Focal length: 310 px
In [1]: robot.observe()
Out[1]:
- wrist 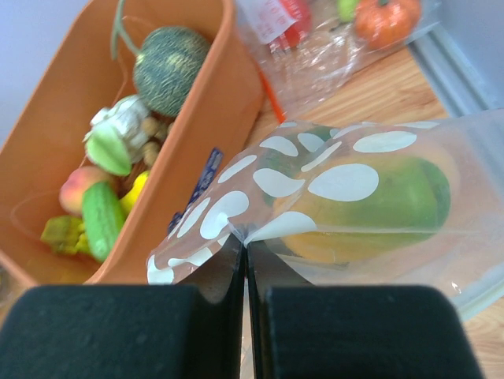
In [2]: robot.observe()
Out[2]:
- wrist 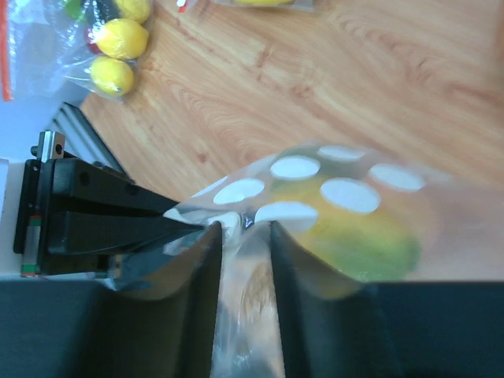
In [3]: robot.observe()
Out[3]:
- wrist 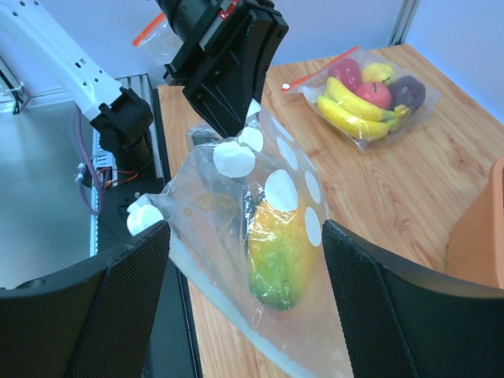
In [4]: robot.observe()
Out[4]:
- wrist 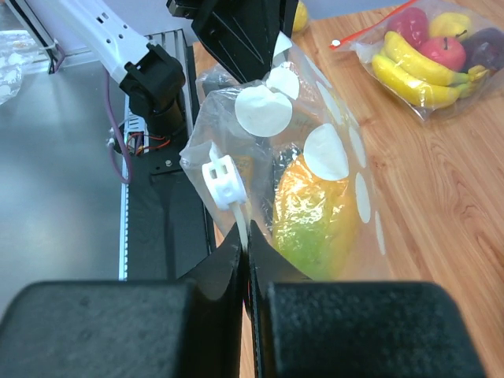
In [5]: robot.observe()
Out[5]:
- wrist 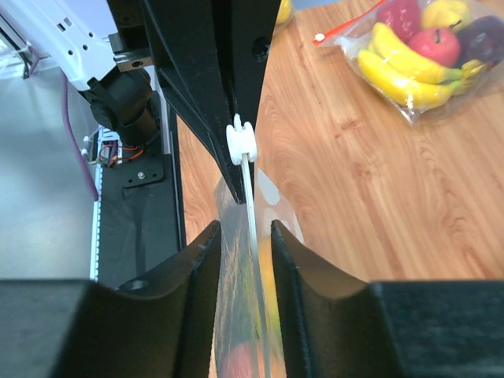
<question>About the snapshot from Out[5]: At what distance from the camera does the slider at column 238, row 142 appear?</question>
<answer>132 millimeters</answer>
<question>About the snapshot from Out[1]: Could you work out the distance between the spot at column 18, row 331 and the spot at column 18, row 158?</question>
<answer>486 millimeters</answer>
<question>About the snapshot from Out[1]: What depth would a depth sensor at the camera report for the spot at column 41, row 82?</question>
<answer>412 millimeters</answer>
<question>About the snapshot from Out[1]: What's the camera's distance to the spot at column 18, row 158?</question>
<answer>416 millimeters</answer>
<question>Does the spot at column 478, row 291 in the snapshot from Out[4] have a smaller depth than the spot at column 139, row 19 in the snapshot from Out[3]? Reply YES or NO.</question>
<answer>YES</answer>
